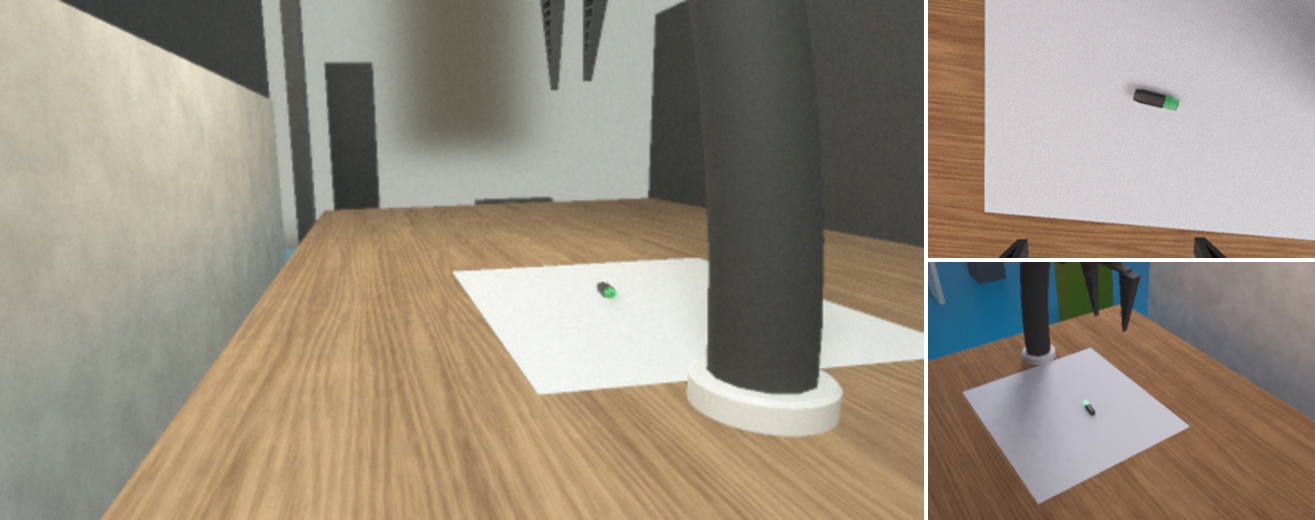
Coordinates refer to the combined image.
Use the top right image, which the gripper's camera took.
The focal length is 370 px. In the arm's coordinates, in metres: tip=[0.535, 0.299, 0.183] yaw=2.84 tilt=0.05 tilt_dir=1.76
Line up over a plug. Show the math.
Plug: pixel (1155, 99)
Going straight down, the gripper lands at: (1104, 120)
Gap right in the picture ~ 0.051 m
Gap up in the picture ~ 0.024 m
Picture right, in the arm's axes = (cos(yaw), sin(yaw)) = (cos(2.84), sin(2.84)) = (-0.955, 0.297)
Picture up, in the arm's axes = (-sin(yaw), cos(yaw)) = (-0.297, -0.955)
Move = gap right * picture right + gap up * picture up = 0.051 * (-0.955, 0.297) + 0.024 * (-0.297, -0.955) = (-0.056, -0.008) m
New position = tip + move = (0.535, 0.299) + (-0.056, -0.008) = (0.479, 0.291) m
Distance to move = sqrt((-0.056)**2 + (-0.008)**2) = 0.057 m
Lined up already (within 0.02 m)? 0.057 >= 0.02, so no
